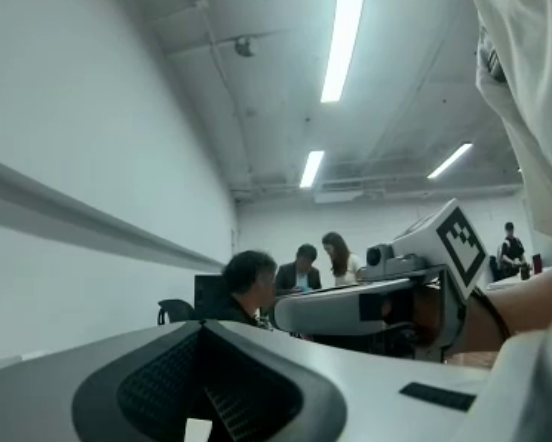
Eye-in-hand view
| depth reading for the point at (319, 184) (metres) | 5.34 |
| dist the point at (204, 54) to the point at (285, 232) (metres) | 4.19 |
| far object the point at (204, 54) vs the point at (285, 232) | point at (285, 232) |
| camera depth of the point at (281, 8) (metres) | 1.59 |
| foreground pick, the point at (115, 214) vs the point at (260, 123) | point at (115, 214) |
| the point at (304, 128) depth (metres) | 3.59 |
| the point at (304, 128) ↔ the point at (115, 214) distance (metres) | 3.33 |
